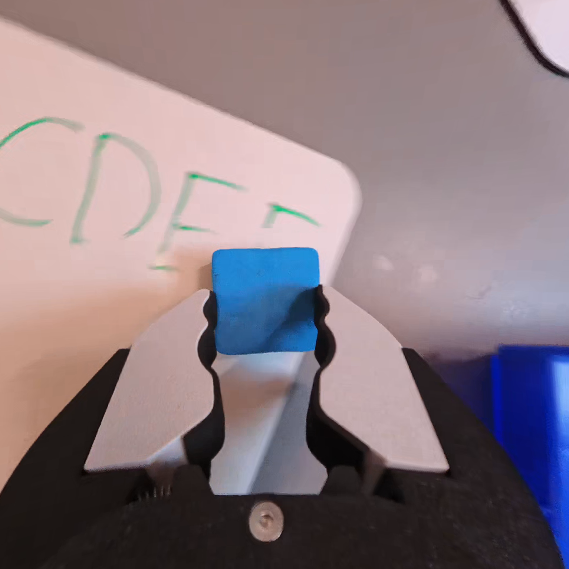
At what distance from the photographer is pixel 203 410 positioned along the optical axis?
0.069 metres

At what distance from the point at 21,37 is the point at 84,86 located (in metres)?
0.041

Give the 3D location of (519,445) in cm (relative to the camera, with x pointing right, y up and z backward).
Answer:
(10.3, -7.2, -13.2)

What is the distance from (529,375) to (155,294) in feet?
0.577

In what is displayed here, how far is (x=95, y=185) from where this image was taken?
0.157m

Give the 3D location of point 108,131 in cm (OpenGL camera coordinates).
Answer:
(-9.4, 8.0, -16.2)

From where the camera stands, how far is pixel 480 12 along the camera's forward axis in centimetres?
19.4

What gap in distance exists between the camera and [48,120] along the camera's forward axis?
0.158 metres

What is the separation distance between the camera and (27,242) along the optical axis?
0.149 meters

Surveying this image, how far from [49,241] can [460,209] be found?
0.223m

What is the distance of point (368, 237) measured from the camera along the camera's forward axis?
0.563 ft

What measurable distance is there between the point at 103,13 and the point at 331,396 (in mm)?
225

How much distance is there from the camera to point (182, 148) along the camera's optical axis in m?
0.165

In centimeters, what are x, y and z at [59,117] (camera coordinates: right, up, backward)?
(-11.9, 8.7, -15.9)

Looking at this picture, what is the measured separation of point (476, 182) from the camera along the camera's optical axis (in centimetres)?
18.2

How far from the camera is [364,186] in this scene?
175 mm

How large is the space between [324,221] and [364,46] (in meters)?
0.101

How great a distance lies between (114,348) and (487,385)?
0.669 feet
